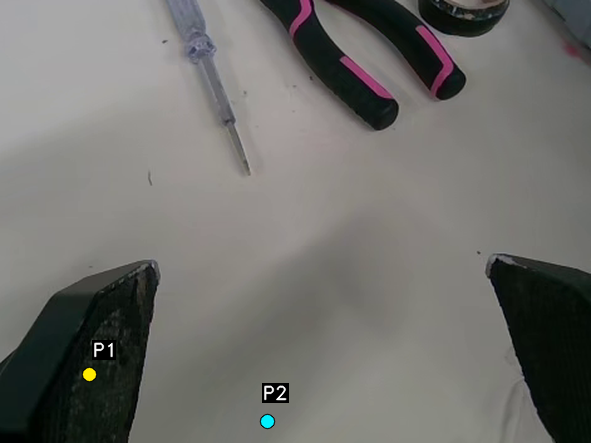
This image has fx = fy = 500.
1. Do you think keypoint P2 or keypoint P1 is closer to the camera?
Keypoint P1.
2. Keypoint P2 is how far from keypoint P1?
3.2 in.
